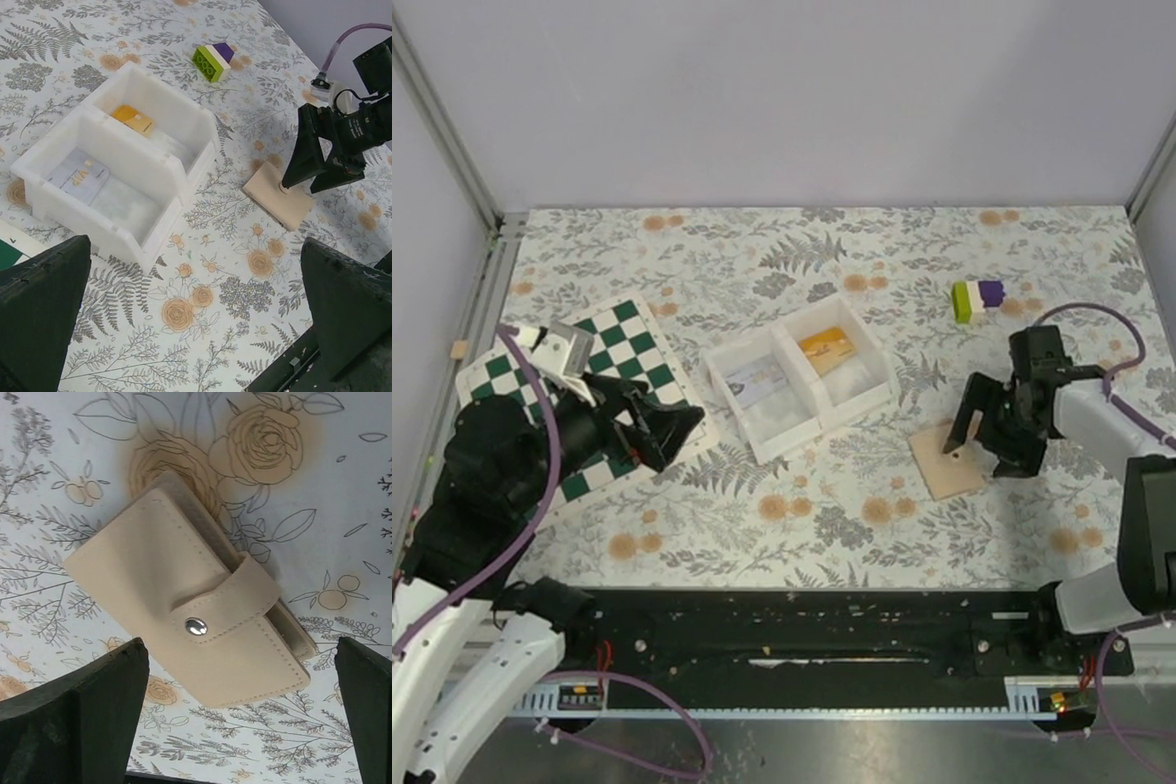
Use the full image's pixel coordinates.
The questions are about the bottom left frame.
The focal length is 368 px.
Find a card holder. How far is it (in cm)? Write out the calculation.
Position in the image: (169, 582)
Endpoints: (115, 517), (281, 695)
Apparent span = sqrt((281 - 115)^2 + (695 - 517)^2) = 243 px
Real span ≈ 10.5 cm
Distance = focal length * real span / apparent span = 368 * 10.5 / 243 = 15.9 cm
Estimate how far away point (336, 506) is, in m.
0.128
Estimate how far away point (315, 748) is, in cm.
22.4
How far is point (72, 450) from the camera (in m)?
0.145
